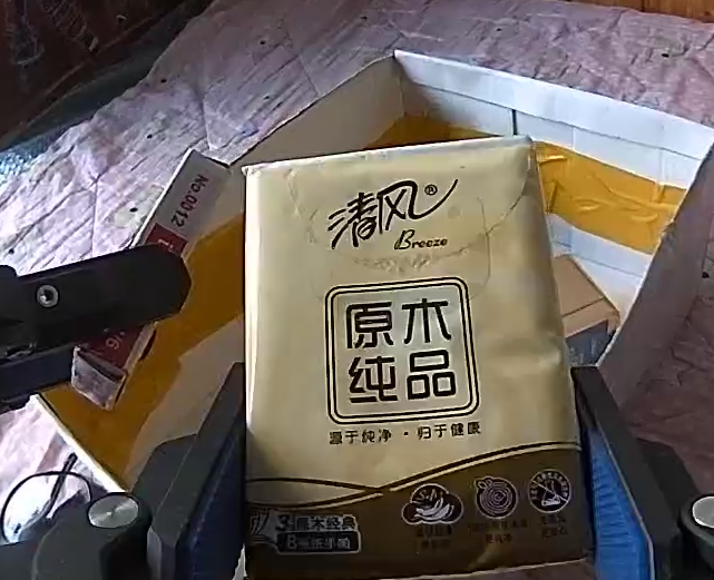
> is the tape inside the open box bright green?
no, it's yellowish-brown
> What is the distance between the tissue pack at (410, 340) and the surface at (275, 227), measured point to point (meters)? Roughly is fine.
About 0.03 m.
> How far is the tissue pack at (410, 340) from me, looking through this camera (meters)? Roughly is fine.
The camera is 0.11 m from the tissue pack at (410, 340).
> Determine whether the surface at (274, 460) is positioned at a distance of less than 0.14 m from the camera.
Yes
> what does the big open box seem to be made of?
it looks like it's made of cardboard.
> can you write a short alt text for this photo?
a gripper holds a cream and brown breeze tissue pack over an open box on a pinkish quilted cloth.
